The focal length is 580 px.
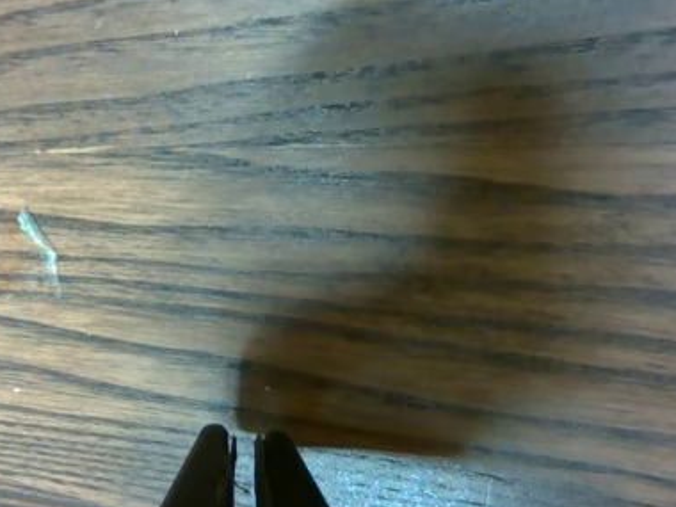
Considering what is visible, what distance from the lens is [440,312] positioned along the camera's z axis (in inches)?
3.64

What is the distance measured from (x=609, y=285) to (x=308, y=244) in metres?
0.04

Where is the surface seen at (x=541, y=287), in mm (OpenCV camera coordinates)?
(29, 5, 89)

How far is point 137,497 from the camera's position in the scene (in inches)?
4.38

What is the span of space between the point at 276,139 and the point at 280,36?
0.050 feet

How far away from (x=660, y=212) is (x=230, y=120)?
0.205 ft

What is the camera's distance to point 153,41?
0.09 metres

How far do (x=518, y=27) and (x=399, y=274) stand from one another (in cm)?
3.8

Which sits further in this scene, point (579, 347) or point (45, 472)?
point (45, 472)

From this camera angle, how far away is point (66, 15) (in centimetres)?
8.8

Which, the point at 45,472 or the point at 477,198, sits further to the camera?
the point at 45,472

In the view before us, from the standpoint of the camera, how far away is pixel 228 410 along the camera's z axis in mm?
103

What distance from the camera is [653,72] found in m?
0.08

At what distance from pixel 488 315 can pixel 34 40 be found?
0.09m

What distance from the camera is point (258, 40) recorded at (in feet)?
0.28

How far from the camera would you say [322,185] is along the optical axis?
0.09 meters

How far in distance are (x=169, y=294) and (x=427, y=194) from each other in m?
0.05

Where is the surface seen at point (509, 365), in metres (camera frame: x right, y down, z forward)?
(0.026, 0.017, 0.093)

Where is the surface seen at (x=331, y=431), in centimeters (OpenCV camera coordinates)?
(-0.1, 3.1, 10.1)

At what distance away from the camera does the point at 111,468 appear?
110 mm
